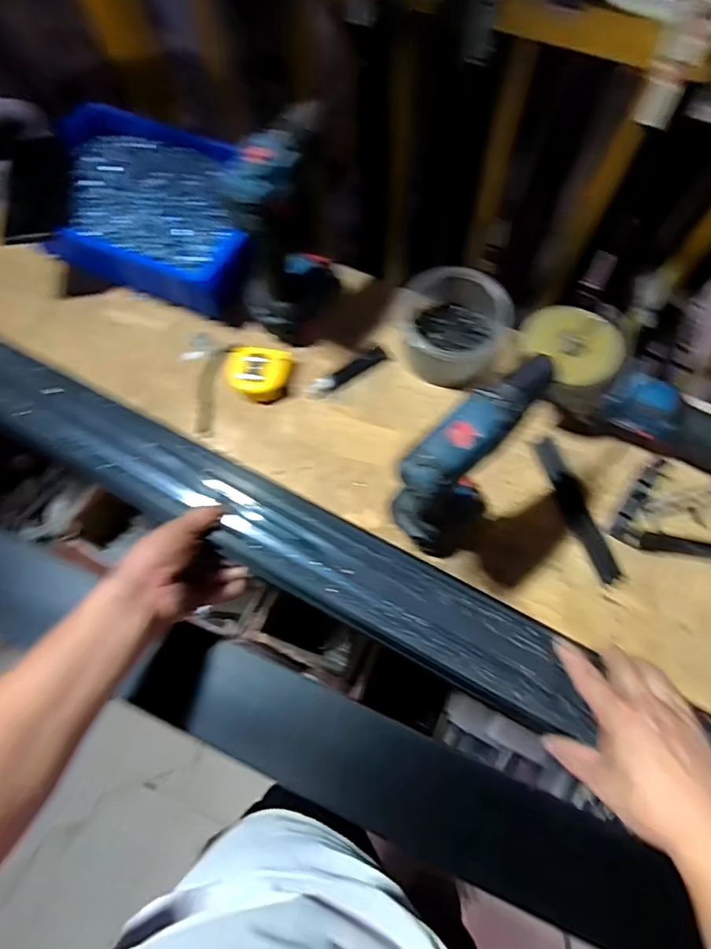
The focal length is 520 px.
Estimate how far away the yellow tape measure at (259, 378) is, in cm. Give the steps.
Edge pixels: (223, 372), (293, 372)
Actual span across the view ≈ 8.4 cm
Span in the image = 293 - 223 = 70 px
Distance = focal length × actual span / span in the image = 520 × 8.4 / 70 = 62.4 cm
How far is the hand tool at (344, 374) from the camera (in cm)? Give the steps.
Edge pixels: (311, 394), (383, 349)
Actual span across the view ≈ 10.3 cm
Span in the image = √((383 - 311)² + (394 - 349)²) = 85 px
Distance = focal length × actual span / span in the image = 520 × 10.3 / 85 = 63.0 cm
